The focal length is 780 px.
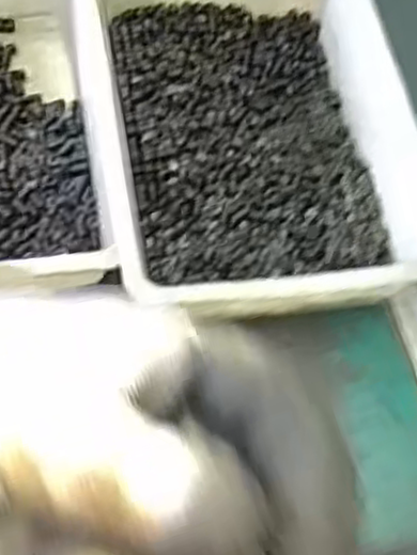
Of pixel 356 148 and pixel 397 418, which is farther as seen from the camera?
pixel 356 148

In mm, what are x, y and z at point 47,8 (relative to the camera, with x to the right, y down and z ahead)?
(-89, -149, 430)

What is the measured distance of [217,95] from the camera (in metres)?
0.396

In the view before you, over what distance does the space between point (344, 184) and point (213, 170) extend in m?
0.064

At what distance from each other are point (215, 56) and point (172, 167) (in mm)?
79

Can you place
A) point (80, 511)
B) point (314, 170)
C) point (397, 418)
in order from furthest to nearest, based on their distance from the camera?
point (314, 170), point (397, 418), point (80, 511)

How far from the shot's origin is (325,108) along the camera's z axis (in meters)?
0.410

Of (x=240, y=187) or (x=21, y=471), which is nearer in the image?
(x=21, y=471)

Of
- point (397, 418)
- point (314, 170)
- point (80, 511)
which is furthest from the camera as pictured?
point (314, 170)

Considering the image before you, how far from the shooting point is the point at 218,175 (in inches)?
14.52

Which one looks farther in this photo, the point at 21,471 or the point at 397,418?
the point at 397,418

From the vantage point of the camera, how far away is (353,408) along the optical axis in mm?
341

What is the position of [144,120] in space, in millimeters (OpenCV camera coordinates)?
(-31, -76, 373)

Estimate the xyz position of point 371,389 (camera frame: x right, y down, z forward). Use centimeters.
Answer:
(7.2, 5.0, 34.6)

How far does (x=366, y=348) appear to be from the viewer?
35.2 centimetres

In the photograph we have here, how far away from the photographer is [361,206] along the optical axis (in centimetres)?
37.1

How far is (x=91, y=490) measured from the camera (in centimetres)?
14.3

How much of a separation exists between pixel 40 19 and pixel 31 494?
34.9 cm

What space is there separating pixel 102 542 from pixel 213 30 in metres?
0.326

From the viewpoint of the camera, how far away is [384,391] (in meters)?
0.346

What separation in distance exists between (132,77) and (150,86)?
11 mm

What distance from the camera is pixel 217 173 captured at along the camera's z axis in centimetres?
36.9

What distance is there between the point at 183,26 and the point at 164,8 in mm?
16
